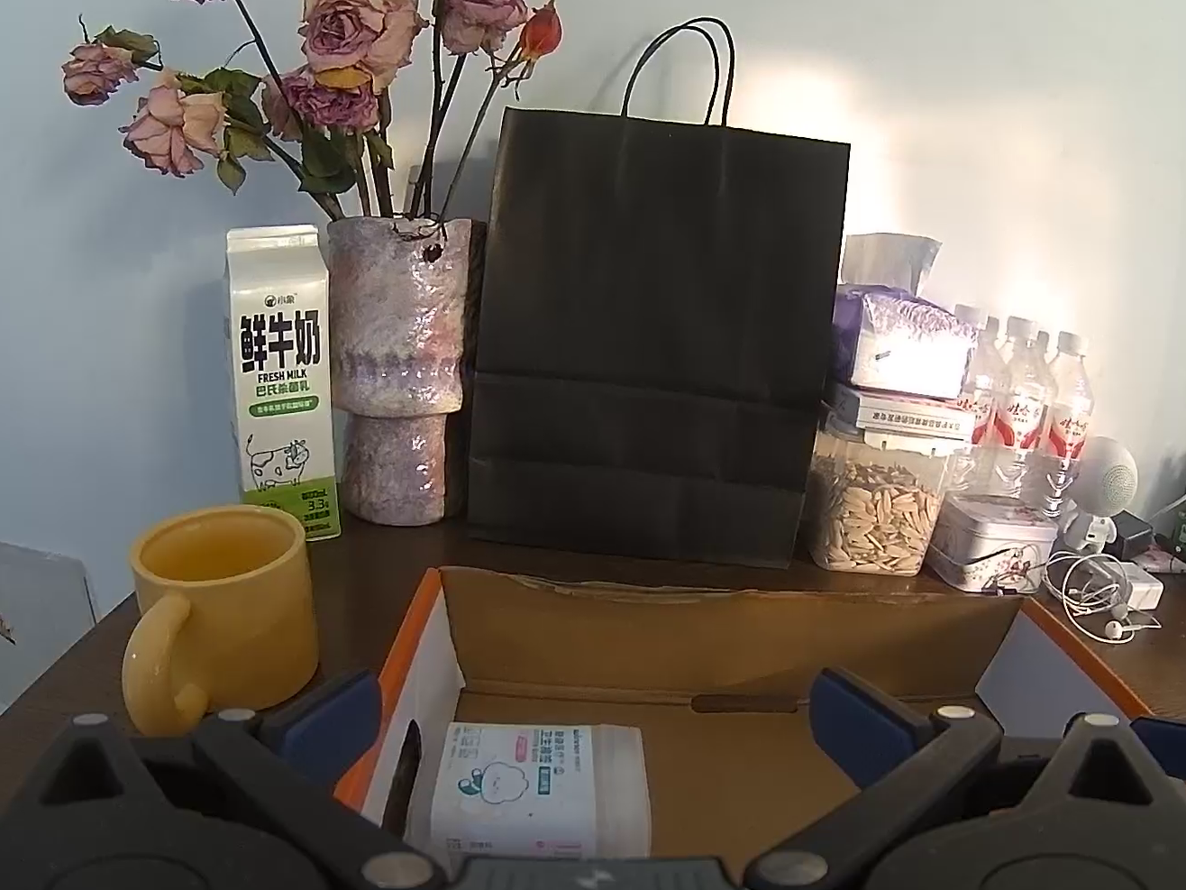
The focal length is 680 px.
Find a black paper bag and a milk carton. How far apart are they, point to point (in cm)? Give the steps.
Black paper bag: pixel (646, 328), depth ≈ 46.2 cm
Milk carton: pixel (280, 380), depth ≈ 42.4 cm
Difference in the image plane ≈ 25.6 cm
Depth difference = 46.2 − 42.4 = 3.8 cm
Distance = √(difference in the image plane² + depth difference²) = √(25.6² + 3.8²) = 25.9 cm
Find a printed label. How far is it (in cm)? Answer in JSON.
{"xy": [539, 785], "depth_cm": 21.9}
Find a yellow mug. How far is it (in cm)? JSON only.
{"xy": [217, 610], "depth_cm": 26.6}
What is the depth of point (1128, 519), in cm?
57.6
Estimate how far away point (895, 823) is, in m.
0.065
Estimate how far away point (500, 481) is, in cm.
50.0
